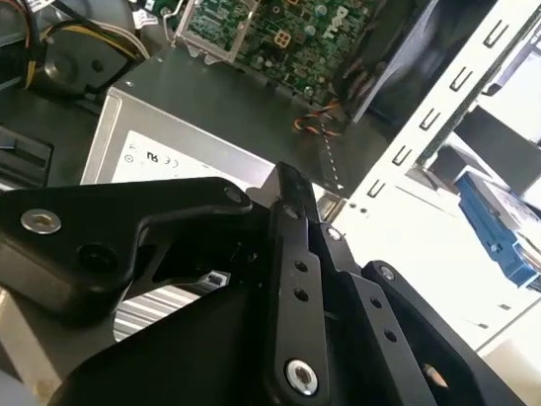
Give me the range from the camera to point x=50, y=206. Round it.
3 in
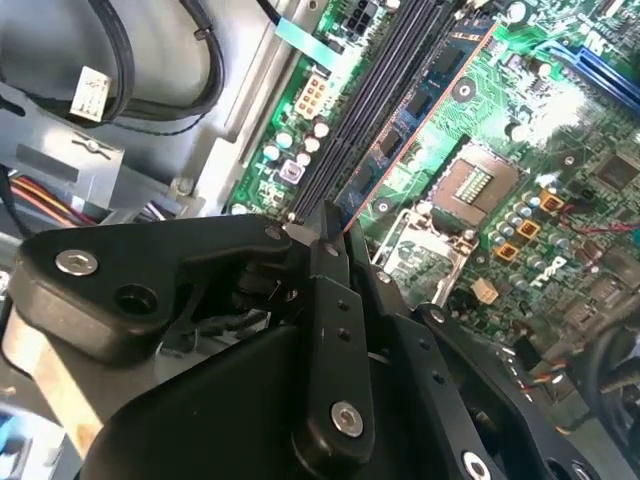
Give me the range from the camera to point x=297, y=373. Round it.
3 in
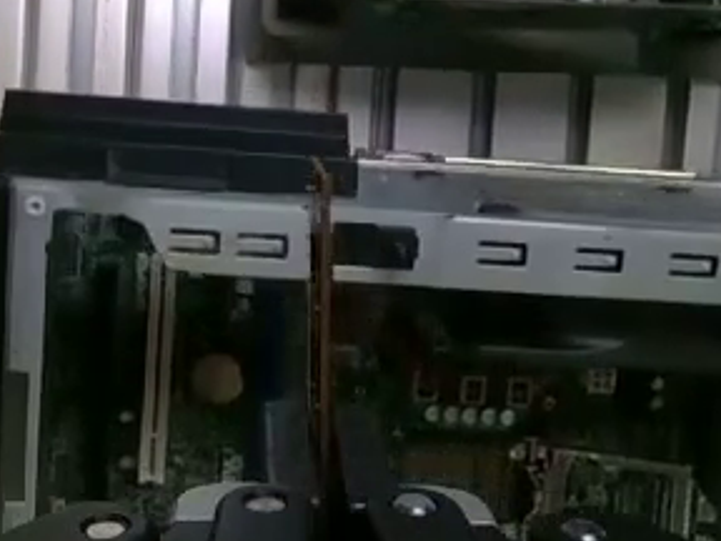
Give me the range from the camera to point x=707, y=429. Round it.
16 in
